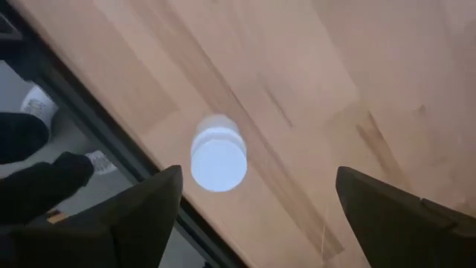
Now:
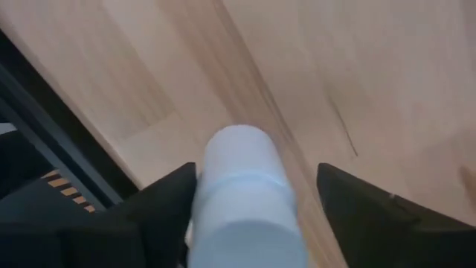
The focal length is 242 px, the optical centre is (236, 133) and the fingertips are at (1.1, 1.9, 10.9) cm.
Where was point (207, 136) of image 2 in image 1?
[197, 122]
